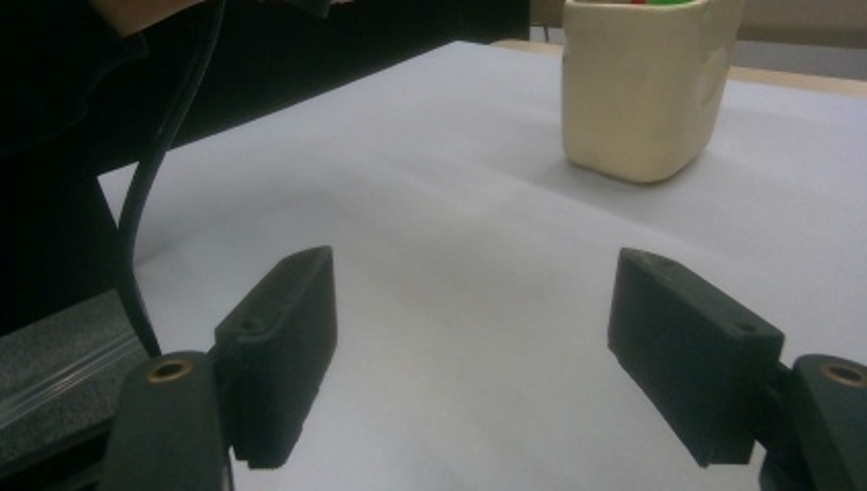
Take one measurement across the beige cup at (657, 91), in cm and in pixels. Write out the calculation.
Actual size ≈ 9.8 cm
Endpoints: (563, 91), (722, 91)
Size in the image = 722 − 563 = 159 px
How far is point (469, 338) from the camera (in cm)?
22.0
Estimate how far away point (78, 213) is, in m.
1.32
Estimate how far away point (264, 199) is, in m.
0.36
